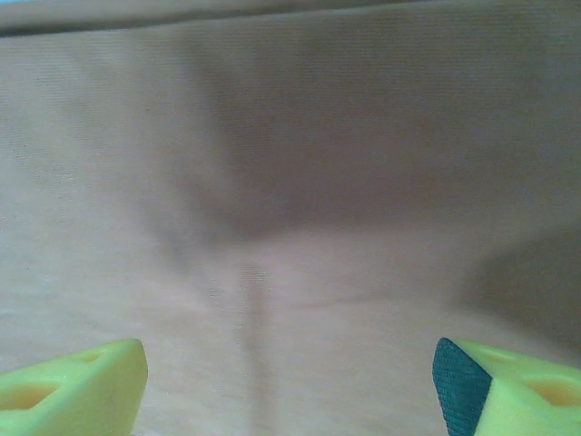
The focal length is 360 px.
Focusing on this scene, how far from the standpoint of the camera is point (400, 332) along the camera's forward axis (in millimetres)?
138

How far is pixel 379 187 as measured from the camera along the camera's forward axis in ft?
0.424

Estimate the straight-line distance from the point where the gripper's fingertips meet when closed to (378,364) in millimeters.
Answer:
65

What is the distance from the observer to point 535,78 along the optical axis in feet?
0.356

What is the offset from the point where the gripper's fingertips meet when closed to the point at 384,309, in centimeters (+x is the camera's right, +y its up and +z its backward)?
(3.6, 0.2, -4.4)

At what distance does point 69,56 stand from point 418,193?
14.7 centimetres

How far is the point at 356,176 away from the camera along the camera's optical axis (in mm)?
130

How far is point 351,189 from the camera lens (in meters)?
0.132

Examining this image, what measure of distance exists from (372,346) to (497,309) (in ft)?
0.157

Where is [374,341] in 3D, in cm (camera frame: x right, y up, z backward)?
(3.3, -4.8, -14.2)

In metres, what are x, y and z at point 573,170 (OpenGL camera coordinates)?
(0.088, 0.016, -0.110)

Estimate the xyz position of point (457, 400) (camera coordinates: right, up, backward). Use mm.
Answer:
(39, -42, -83)

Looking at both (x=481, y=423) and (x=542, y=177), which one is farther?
(x=542, y=177)

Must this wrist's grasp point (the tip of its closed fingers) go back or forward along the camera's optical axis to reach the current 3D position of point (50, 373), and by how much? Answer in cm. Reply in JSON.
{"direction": "back", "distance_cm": 2.2}

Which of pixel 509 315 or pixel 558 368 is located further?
pixel 509 315

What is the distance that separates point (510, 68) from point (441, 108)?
0.022 m

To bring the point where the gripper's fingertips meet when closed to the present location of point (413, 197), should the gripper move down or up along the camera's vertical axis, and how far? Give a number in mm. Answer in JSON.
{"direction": "up", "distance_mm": 44}

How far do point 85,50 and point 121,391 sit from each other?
0.424 ft

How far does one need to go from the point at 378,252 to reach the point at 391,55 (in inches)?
2.69

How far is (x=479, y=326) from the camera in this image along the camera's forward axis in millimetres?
128

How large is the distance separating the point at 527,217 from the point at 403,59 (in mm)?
66

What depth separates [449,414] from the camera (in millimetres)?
87

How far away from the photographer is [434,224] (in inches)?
5.00

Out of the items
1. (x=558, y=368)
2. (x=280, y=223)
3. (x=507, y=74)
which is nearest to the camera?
(x=558, y=368)

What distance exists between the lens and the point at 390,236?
0.131m

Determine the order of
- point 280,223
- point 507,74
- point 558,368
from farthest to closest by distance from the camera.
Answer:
1. point 280,223
2. point 507,74
3. point 558,368

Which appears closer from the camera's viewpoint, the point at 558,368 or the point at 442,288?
the point at 558,368
